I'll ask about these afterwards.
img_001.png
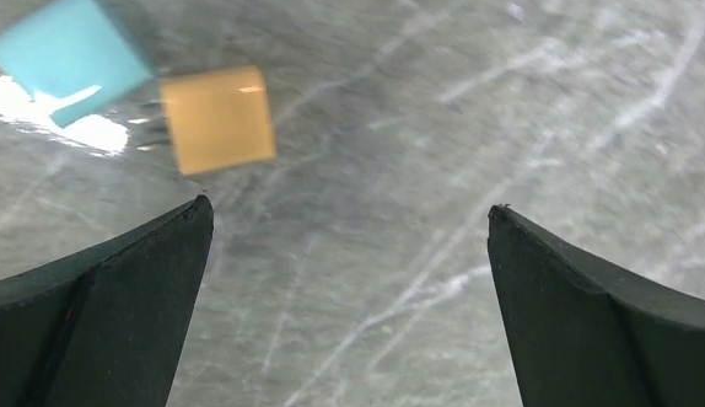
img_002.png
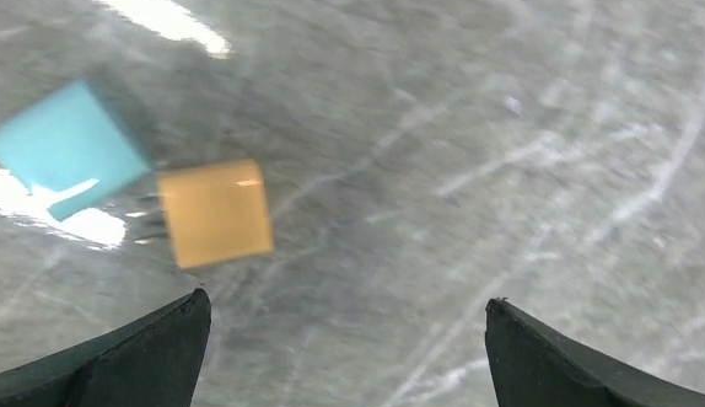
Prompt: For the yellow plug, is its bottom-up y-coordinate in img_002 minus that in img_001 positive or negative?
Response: negative

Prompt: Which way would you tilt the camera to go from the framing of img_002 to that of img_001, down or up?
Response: down

